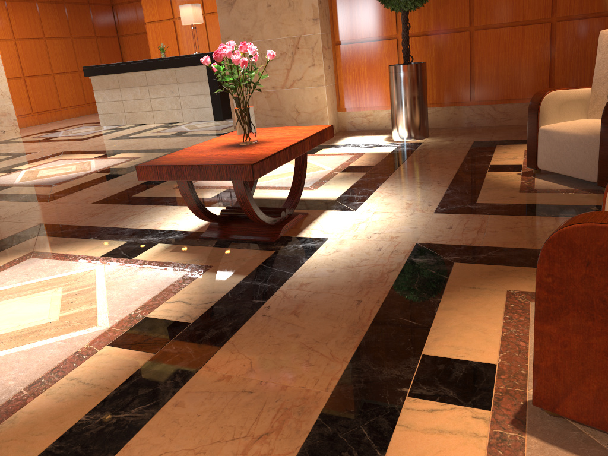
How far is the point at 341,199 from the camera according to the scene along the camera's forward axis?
12.3 ft

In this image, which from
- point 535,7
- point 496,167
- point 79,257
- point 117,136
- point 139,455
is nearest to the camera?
point 139,455

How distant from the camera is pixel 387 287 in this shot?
2.34 m

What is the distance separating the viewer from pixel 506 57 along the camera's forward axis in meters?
5.65

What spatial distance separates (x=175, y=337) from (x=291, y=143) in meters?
1.35

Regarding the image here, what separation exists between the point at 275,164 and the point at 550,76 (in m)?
4.07

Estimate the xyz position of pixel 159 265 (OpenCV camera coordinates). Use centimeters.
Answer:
(-79, 32, 287)

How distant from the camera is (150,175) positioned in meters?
2.82

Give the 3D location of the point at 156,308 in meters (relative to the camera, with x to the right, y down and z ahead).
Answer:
(-0.66, 0.46, 2.37)

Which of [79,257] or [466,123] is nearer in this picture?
[79,257]

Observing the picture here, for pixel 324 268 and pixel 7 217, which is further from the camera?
pixel 7 217

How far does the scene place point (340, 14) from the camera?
6.20 m

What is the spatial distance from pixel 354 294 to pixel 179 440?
1.01m

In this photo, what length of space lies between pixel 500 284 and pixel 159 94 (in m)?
8.39

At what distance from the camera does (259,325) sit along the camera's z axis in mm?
2124

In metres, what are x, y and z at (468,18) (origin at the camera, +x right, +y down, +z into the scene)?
(1.78, -2.04, 5.67)

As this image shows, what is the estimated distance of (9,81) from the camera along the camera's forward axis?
1127cm

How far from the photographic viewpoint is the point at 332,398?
5.37 ft

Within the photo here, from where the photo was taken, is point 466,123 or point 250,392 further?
point 466,123

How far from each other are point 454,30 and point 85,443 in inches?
216

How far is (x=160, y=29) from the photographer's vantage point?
1170cm

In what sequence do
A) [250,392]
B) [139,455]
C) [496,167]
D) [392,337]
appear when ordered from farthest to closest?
[496,167], [392,337], [250,392], [139,455]

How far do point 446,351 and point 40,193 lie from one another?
14.3ft
